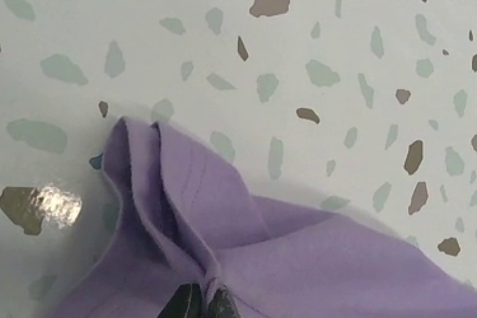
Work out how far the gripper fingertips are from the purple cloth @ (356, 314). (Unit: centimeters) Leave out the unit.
12.4

